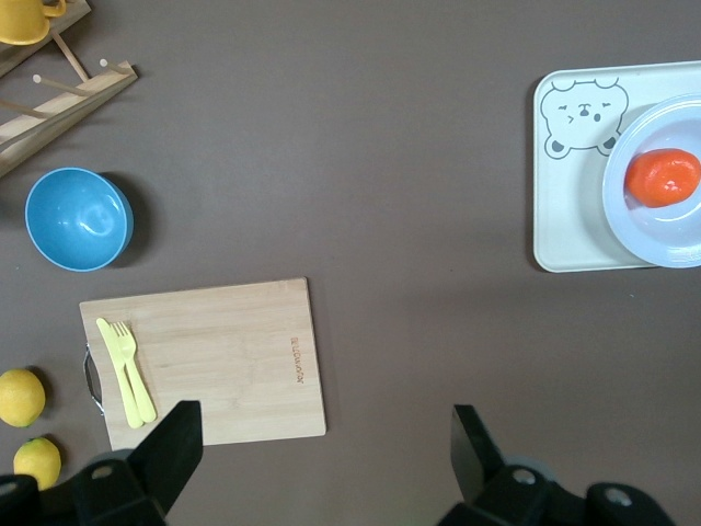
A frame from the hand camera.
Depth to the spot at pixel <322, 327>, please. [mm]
618
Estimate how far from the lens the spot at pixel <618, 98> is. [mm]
561
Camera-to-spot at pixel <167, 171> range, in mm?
589
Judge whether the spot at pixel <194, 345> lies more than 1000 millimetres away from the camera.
no
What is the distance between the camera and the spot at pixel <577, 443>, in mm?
638
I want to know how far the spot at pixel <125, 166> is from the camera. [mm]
588
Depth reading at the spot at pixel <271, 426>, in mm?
630
